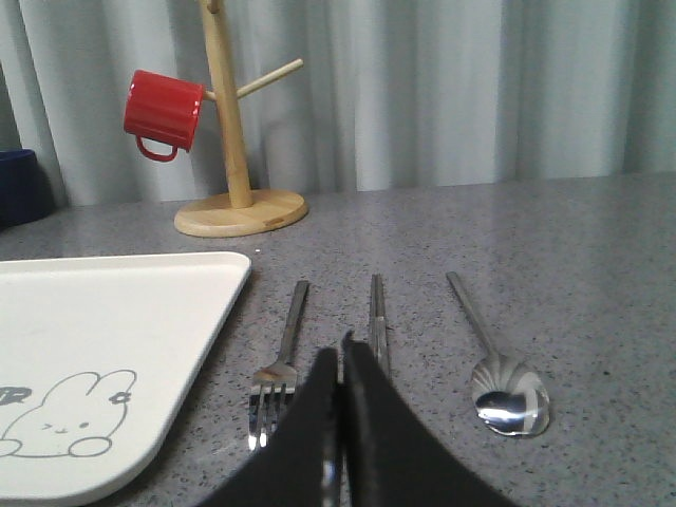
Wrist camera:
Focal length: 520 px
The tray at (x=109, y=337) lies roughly 284 mm from the fingertips.
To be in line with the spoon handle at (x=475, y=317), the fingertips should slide 89 mm right.
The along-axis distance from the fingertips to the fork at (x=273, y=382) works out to 129 mm.
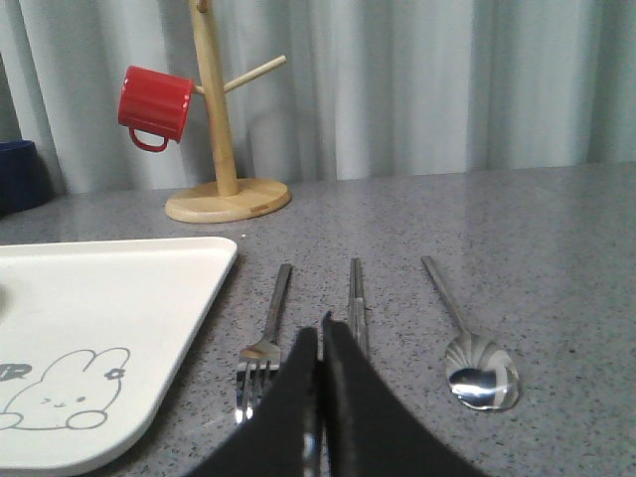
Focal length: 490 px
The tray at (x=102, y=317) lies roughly 284 mm from the fingertips.
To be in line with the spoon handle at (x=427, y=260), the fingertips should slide 89 mm right.
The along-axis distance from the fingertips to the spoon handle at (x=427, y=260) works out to 274 mm.
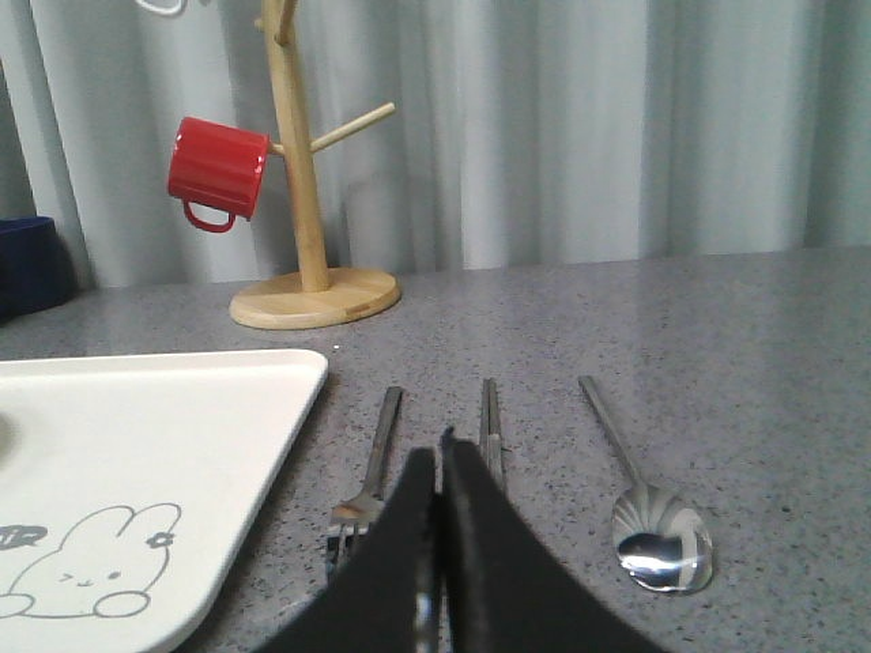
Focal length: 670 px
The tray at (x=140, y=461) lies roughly 287 mm from the fingertips.
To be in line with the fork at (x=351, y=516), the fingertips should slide 36 mm left.
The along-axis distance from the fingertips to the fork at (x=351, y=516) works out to 127 mm.
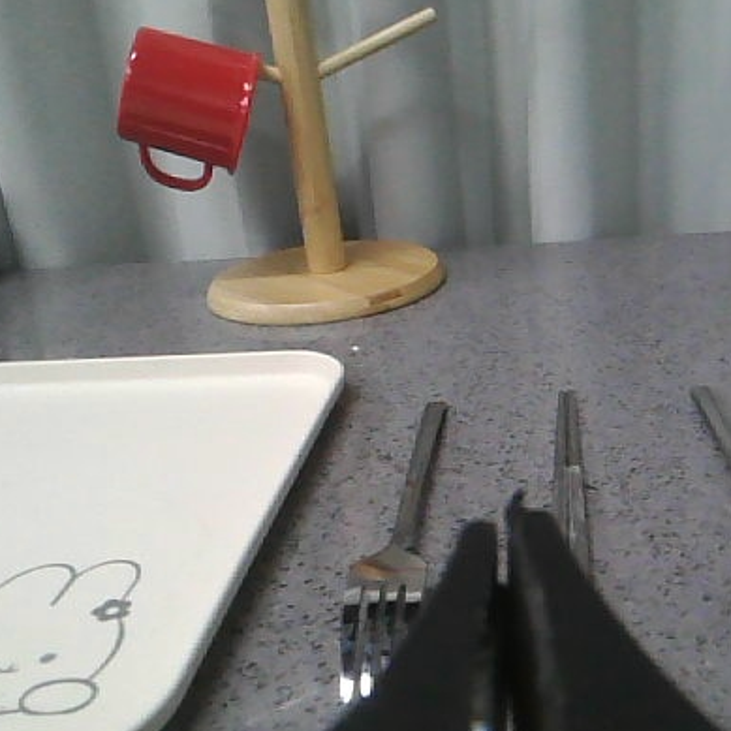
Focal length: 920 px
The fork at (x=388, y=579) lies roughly 164 mm from the fingertips.
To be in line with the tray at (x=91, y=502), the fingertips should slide 156 mm left.
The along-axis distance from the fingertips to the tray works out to 209 mm.
